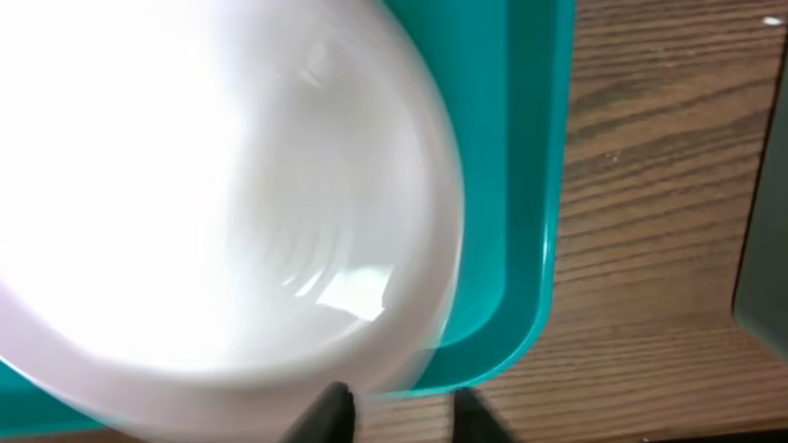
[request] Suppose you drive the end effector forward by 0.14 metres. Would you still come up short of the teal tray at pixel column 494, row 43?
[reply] No.
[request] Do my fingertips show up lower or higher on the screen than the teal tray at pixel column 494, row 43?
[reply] The fingertips are lower in the photo.
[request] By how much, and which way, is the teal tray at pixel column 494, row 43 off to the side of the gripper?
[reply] For the teal tray at pixel column 494, row 43: 1.2 inches to the right.
